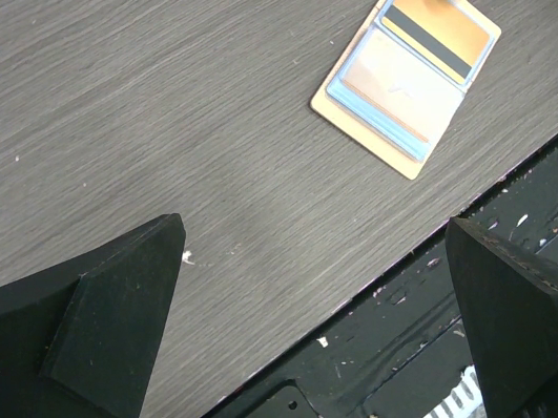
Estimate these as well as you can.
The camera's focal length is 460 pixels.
Prompt: How much left-right adjustment before the fingers are lined up with the gold credit card at x=425, y=19?
Response: Right 8.9 cm.

Prompt: What's the depth of the gold credit card at x=425, y=19 in this frame?
Response: 37.1 cm.

